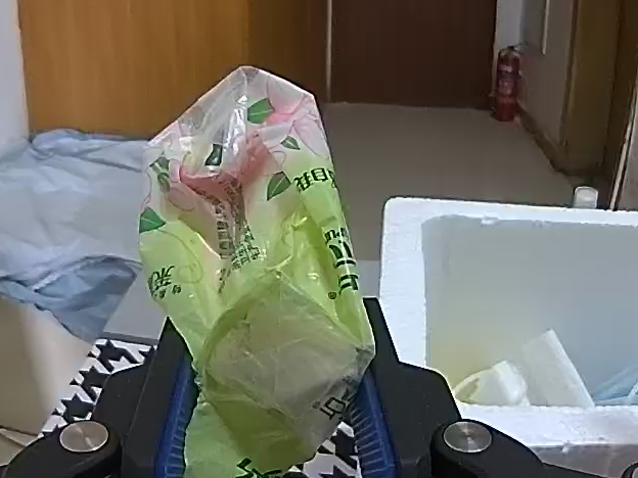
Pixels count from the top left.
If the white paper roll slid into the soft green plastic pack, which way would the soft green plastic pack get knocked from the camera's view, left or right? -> left
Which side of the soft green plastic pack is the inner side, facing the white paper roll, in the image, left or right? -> right
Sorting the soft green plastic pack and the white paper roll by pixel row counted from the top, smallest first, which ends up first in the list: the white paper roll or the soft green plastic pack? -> the soft green plastic pack
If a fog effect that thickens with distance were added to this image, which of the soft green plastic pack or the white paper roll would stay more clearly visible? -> the soft green plastic pack
